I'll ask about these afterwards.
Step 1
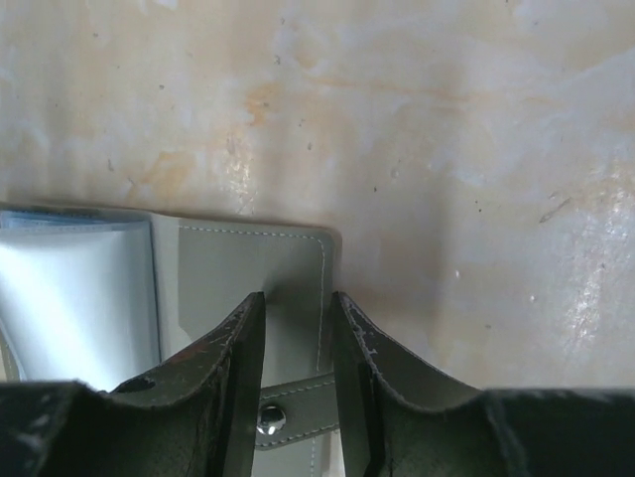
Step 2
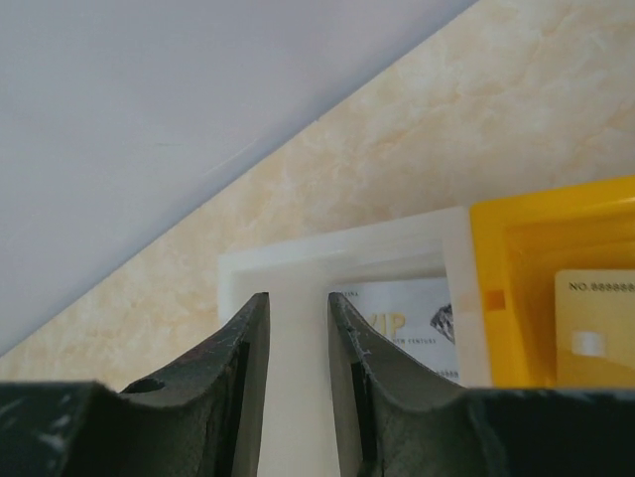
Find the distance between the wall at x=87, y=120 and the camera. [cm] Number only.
23.4
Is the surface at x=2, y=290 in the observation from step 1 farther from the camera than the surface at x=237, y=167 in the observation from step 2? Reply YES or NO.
NO.
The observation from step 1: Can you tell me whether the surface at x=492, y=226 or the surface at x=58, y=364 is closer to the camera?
surface at x=492, y=226
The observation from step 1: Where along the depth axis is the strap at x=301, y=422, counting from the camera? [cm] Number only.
15.4
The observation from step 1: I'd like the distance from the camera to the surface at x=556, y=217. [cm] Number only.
12.4
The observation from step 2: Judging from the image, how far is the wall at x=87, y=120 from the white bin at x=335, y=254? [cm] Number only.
16.1
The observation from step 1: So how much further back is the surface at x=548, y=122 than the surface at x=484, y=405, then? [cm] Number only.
8.7
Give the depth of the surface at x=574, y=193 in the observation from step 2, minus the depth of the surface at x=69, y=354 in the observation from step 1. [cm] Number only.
-2.9
